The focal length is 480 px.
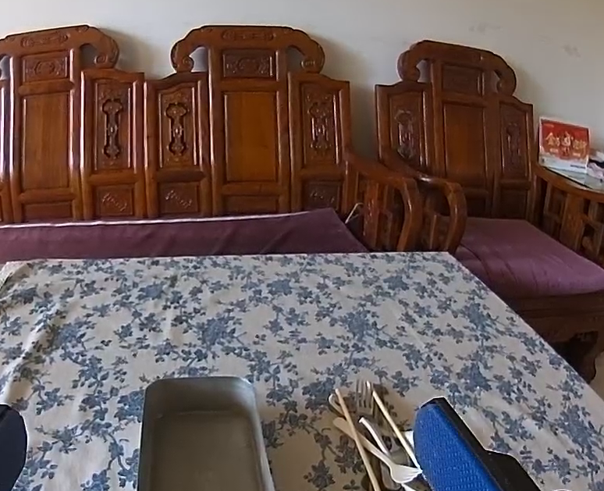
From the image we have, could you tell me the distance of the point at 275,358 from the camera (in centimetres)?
66.3

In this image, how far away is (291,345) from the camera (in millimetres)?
700

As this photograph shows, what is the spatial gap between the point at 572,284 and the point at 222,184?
3.812 ft

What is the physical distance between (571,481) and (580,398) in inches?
7.19

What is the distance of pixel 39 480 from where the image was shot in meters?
0.40

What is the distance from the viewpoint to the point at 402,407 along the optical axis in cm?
58.1

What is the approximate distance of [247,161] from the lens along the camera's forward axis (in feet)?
5.24

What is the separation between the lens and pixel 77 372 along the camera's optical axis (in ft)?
1.91

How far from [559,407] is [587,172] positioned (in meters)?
1.60

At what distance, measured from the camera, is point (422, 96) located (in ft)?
5.53

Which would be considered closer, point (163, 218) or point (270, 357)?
point (270, 357)

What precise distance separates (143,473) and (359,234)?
1.16 meters

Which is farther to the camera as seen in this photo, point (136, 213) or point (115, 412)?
point (136, 213)

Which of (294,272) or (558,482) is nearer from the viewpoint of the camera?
(558,482)

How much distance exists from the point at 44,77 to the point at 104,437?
139.5 cm

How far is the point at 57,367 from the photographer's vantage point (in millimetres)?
586

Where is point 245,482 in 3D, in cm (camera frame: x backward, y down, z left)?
(-44.8, 24.3, 5.1)

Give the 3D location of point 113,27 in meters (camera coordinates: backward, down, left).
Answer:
(-1.451, -0.770, 0.622)

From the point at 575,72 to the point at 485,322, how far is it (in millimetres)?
1663

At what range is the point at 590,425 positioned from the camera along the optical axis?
1.795 ft

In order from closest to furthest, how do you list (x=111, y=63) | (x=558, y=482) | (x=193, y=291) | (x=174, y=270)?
(x=558, y=482)
(x=193, y=291)
(x=174, y=270)
(x=111, y=63)

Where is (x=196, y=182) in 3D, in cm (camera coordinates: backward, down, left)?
(-157.0, -21.4, 35.0)

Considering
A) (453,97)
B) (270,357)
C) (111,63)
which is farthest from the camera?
(453,97)
